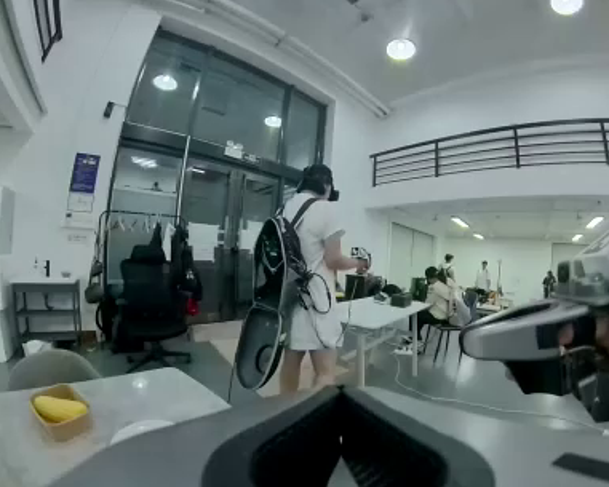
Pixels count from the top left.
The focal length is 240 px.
<question>I wonder if pixel column 117, row 269 is further away from the camera than pixel column 394, row 224.</question>
<answer>no</answer>
<question>Pixel column 114, row 232 nearer to the lens than pixel column 219, row 123?</question>
<answer>yes</answer>
<question>Looking at this photo, is pixel column 315, row 364 or pixel column 360, row 126 farther from where the picture was taken?</question>
<answer>pixel column 360, row 126</answer>
<question>Camera distance of pixel column 456, row 157, in feet? Round it.</question>
<answer>13</answer>
<question>How far do you reckon pixel column 219, row 123 is from pixel column 360, row 126, in feet? Round it.</question>
<answer>11</answer>
<question>Not the pixel distance, the real one: how far is pixel column 394, row 224 from pixel column 114, row 232, in feet? Round it.</question>
<answer>18</answer>
